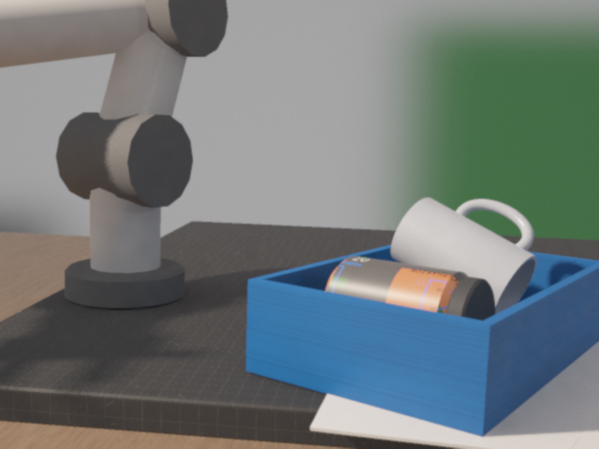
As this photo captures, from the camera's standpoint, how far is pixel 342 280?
24.63 inches

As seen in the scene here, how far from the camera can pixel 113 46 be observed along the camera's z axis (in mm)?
807

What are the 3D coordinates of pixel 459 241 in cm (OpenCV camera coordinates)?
(13.6, 1.5, 65.4)

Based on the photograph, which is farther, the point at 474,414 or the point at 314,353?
the point at 314,353

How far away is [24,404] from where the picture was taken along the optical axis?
22.44 inches

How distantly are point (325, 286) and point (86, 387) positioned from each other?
8.77 inches

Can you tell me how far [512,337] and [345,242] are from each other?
750 millimetres

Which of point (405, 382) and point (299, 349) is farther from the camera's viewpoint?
point (299, 349)

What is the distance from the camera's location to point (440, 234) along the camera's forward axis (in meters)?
0.663

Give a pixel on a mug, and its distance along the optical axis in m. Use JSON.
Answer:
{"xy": [468, 246], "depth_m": 0.650}

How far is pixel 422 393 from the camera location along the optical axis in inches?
20.62

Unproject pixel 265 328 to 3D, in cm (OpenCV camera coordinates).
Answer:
(-2.7, 8.2, 59.9)

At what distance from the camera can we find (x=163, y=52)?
2.690 ft

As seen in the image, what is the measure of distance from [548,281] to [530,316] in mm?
221

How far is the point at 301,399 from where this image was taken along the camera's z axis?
56.3 centimetres

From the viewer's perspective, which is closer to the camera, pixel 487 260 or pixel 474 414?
pixel 474 414

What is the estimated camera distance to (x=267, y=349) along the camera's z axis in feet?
1.970

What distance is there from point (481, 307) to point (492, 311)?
0.084ft
